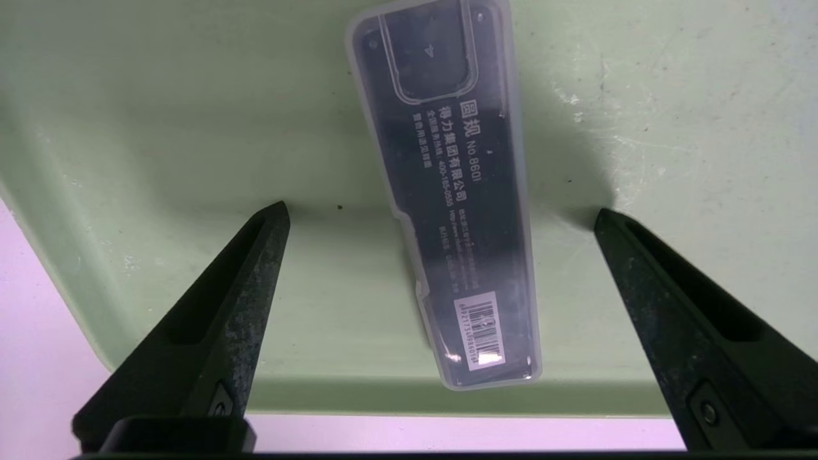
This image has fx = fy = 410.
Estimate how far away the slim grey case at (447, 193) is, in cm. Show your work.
Real span ≈ 3.5 cm
Opposite edges: (391, 199), (526, 185)
Apparent span = √((526 − 391)² + (199 − 185)²) = 136 px
Depth = focal length × real span / apparent span = 410 × 3.5 / 136 = 10.6 cm
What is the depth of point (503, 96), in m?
0.094
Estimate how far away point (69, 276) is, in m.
0.133
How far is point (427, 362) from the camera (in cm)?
16.2
